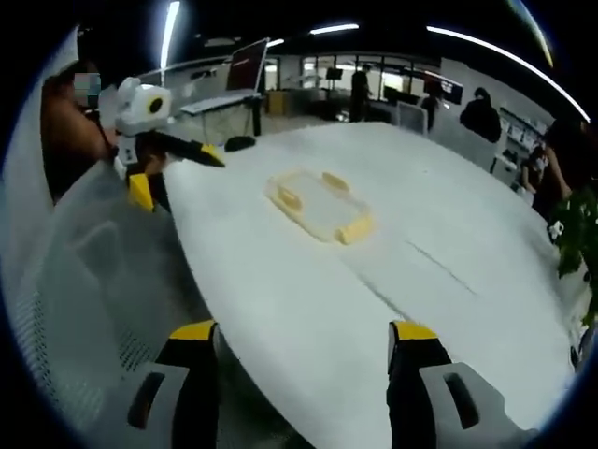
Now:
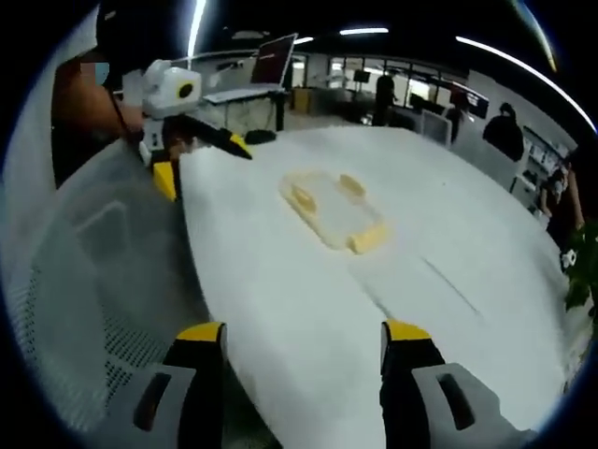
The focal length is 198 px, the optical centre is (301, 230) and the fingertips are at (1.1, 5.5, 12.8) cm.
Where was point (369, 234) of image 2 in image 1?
[356, 225]
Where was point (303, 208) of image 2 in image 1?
[289, 207]
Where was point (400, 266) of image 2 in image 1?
[390, 252]
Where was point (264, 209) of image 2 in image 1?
[251, 212]
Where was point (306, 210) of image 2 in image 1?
[292, 208]
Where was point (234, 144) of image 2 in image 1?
[207, 154]
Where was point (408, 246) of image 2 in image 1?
[395, 233]
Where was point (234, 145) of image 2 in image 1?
[206, 155]
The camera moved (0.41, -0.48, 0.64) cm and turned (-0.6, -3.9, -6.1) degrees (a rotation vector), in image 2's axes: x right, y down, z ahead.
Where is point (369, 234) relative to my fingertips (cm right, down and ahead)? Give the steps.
Match in image 1: (356, 225)
Lens distortion: small
Corrected for the turn = (356, 225) rotated by (0.6, 3.9, 6.1) degrees = (371, 230)
Parallax in y = 230 - 234 = -4 px, too small to triangulate
Depth by eye: about 26.3 cm
Right of the camera: about 9.4 cm
Down from the camera: about 0.6 cm
Offset = (right, down, depth) - fingertips = (9.4, 0.6, 26.3) - (1.1, 5.5, 12.8) = (8.3, -4.9, 13.5) cm
If I closed now, would that point be between the fingertips? no
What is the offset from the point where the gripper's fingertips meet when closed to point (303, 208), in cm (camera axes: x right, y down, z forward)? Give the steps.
Match in image 1: (289, 207)
Lens distortion: small
Corrected for the turn = (289, 207) rotated by (0.6, 3.9, 6.1) degrees = (305, 205)
Parallax in y = 205 - 208 = -3 px, too small to triangulate
Depth by eye: about 29.2 cm
Right of the camera = (x - centre x) * depth / focal length = (303 - 301) * 29.2 / 198 = 0.3 cm
Down from the camera = (y - centre y) * depth / focal length = (208 - 230) * 29.2 / 198 = -3.2 cm
Offset = (right, down, depth) - fingertips = (0.3, -3.2, 29.2) - (1.1, 5.5, 12.8) = (-0.8, -8.7, 16.4) cm
If I closed now, would that point be between the fingertips? no
